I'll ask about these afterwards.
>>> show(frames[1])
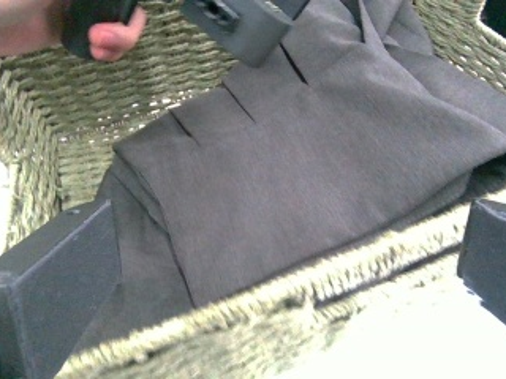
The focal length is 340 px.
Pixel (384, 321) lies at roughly 7 inches from the camera.
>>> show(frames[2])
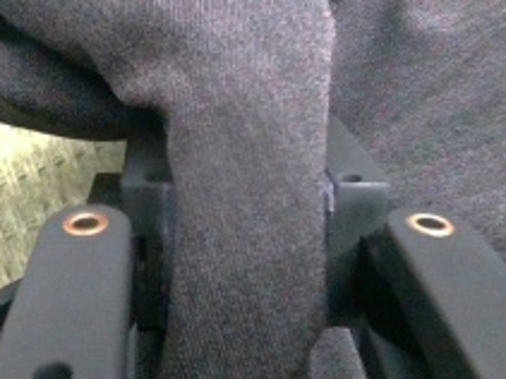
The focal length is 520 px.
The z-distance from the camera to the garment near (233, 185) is 3 inches.
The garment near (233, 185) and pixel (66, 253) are 1 inch apart.
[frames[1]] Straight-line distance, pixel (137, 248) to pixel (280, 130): 5 inches.
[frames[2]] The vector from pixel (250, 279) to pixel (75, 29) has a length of 2 inches.
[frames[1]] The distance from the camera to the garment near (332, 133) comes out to 9 inches.
